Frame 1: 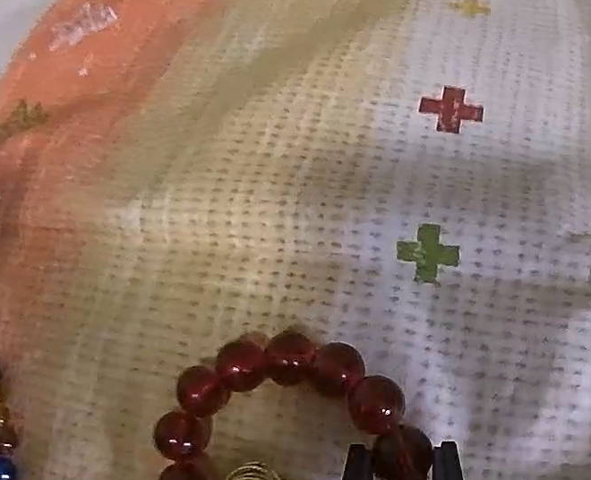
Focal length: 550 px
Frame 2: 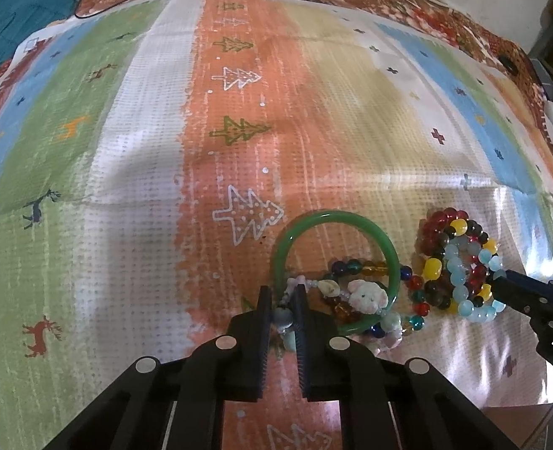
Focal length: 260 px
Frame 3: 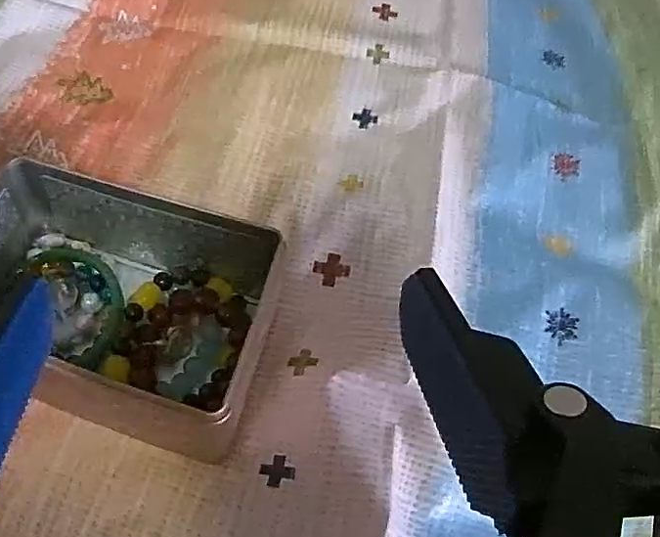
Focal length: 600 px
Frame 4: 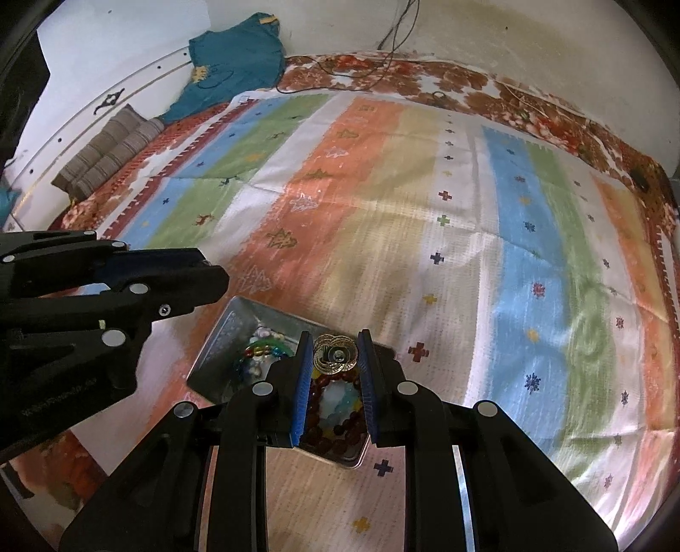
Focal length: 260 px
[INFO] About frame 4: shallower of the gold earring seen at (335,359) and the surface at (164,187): gold earring seen at (335,359)
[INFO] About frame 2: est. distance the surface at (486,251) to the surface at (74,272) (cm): 28
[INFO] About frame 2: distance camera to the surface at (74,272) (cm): 11
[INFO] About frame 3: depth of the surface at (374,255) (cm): 33
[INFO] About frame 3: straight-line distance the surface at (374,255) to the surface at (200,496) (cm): 16
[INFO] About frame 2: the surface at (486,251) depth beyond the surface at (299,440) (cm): 5
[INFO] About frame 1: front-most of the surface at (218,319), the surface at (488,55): surface at (218,319)
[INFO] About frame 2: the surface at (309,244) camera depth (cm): 15
